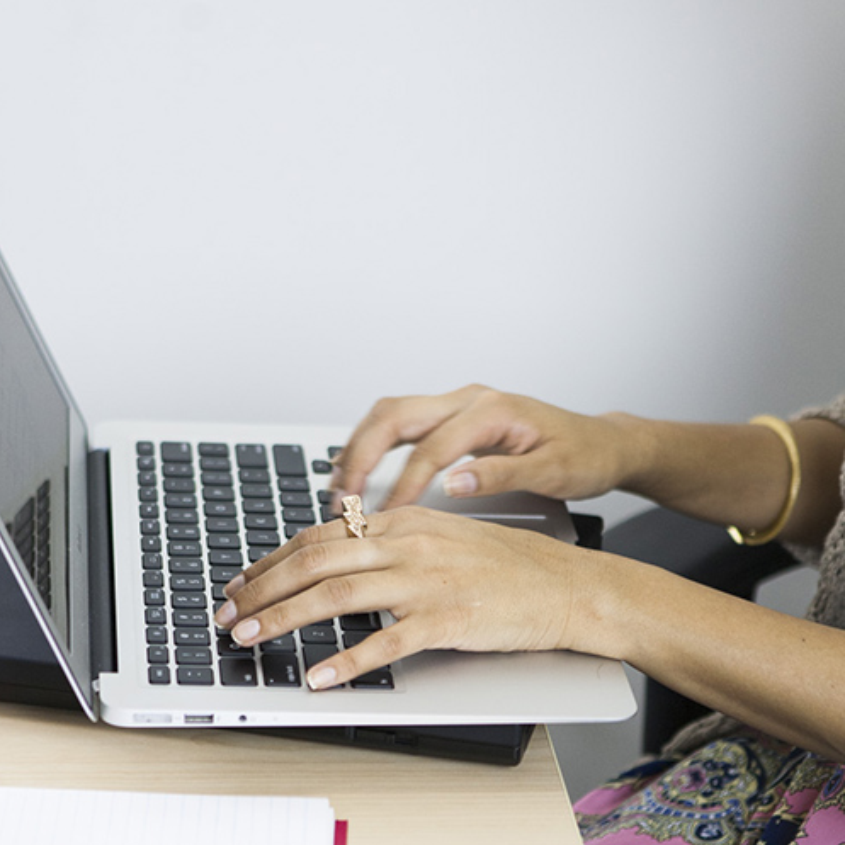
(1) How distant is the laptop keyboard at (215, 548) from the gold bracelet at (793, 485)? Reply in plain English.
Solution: The straight-line distance between the gold bracelet at (793, 485) and the laptop keyboard at (215, 548) is 32.9 cm.
